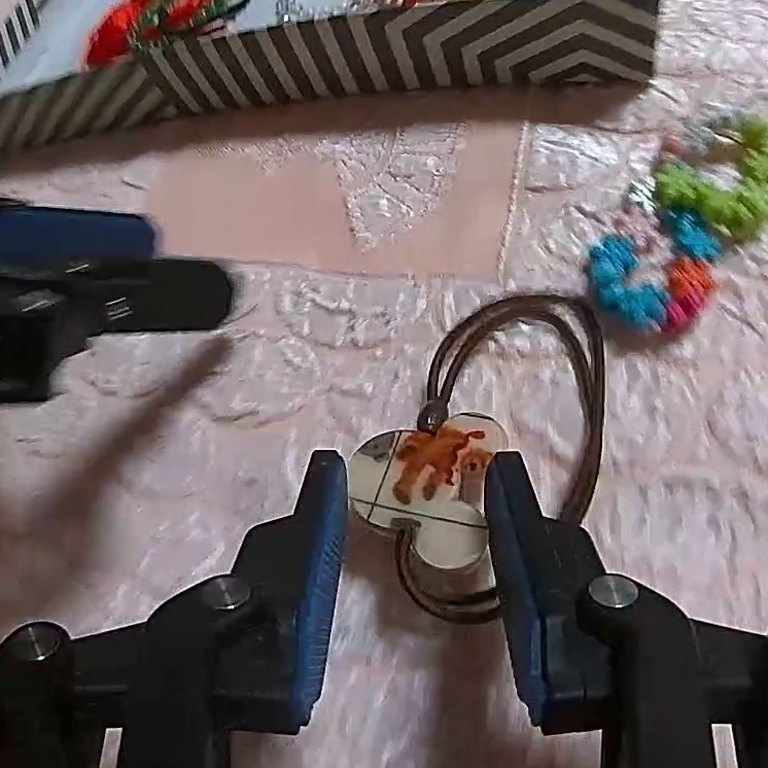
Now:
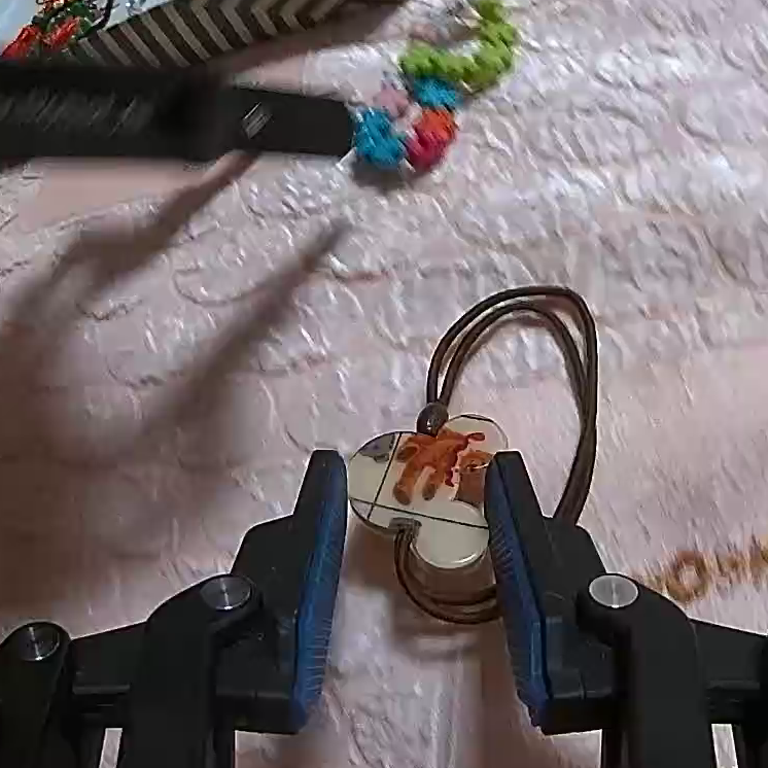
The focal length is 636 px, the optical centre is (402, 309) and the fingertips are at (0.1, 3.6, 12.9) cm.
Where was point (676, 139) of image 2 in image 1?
out of view
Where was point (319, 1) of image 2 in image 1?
[546, 61]
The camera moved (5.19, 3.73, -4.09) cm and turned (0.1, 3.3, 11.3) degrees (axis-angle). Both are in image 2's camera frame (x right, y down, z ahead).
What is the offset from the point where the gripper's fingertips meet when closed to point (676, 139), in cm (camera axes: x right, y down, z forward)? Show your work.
In image 1: out of view, so can't triangulate
Estimated depth ≈ 17.1 cm
Right of the camera ≈ 8.1 cm
Down from the camera ≈ -5.0 cm
From the fingertips = (right, down, depth) − fingertips = (8.1, -5.0, 17.1) − (0.1, 3.6, 12.9) = (8.0, -8.6, 4.2) cm
Between the fingers? no
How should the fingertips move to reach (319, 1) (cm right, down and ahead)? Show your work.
In image 1: (546, 61)
Lens distortion: too large to triangulate
Estimated depth ≈ 23.1 cm
Right of the camera ≈ -3.3 cm
Down from the camera ≈ -12.3 cm
From the fingertips = (right, down, depth) − fingertips = (-3.3, -12.3, 23.1) − (0.1, 3.6, 12.9) = (-3.4, -15.9, 10.2) cm
Between the fingers? no
